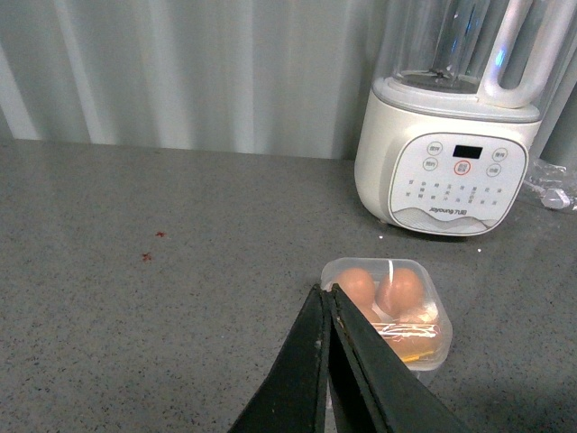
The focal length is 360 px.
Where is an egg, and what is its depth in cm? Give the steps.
Position in the image: (399, 295)
Opposite edges: (376, 302), (421, 281)
Apparent size = √((421 − 376)² + (302 − 281)²) = 50 px
Physical size ≈ 4.4 cm
Depth = focal length × physical size / apparent size = 360 × 4.4 / 50 = 31.7 cm
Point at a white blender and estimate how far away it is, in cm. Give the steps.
Position in the image: (434, 152)
Opposite edges: (371, 89), (539, 124)
Apparent size = √((539 − 371)² + (124 − 89)²) = 172 px
Physical size ≈ 19.8 cm
Depth = focal length × physical size / apparent size = 360 × 19.8 / 172 = 41.4 cm
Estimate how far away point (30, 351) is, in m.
0.302
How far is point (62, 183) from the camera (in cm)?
56.7
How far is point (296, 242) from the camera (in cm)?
46.2
